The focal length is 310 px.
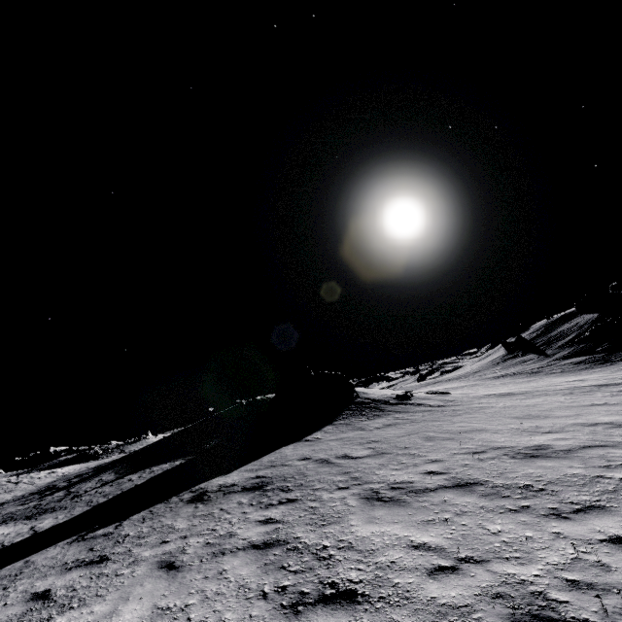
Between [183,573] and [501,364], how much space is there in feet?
196

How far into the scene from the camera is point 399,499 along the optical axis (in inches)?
254

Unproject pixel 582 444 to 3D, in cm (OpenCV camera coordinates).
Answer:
(692, 340, 792)

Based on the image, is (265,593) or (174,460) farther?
(174,460)

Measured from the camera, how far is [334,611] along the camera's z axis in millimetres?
3535

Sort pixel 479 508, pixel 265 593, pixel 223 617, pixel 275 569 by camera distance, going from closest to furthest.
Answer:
1. pixel 223 617
2. pixel 265 593
3. pixel 275 569
4. pixel 479 508

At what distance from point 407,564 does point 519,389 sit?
27.5 m

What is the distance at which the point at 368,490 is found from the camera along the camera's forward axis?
7293mm

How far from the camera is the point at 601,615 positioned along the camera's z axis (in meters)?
2.87

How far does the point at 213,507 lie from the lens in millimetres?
8445

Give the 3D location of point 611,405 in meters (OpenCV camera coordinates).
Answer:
(12.23, 3.85, 12.65)

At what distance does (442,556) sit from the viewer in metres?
4.20

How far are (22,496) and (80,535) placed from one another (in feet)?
68.6

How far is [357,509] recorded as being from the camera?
20.6 ft

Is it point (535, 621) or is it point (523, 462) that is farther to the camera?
point (523, 462)

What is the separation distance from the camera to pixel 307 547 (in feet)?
16.8

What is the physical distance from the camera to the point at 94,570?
607 cm

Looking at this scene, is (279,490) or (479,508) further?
(279,490)

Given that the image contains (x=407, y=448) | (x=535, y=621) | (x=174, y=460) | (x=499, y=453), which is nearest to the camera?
(x=535, y=621)

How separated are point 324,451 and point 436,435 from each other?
4349 mm

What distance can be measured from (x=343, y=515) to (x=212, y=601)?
9.01ft

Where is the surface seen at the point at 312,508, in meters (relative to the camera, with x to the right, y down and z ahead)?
(0.03, 4.33, 6.82)

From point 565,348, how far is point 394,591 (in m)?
55.0
